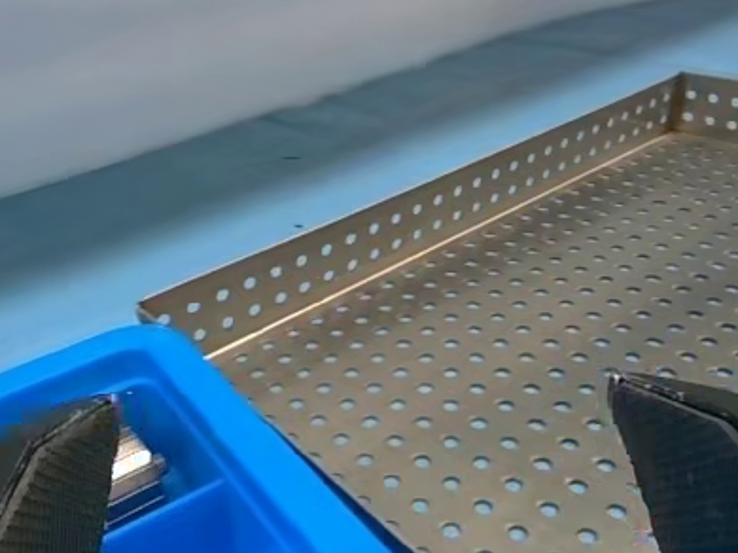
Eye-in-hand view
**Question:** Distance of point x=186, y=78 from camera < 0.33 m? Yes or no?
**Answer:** No

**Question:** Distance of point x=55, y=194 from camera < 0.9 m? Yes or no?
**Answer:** Yes

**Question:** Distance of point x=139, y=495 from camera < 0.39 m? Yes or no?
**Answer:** Yes

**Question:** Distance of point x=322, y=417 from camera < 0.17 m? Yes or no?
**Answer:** No

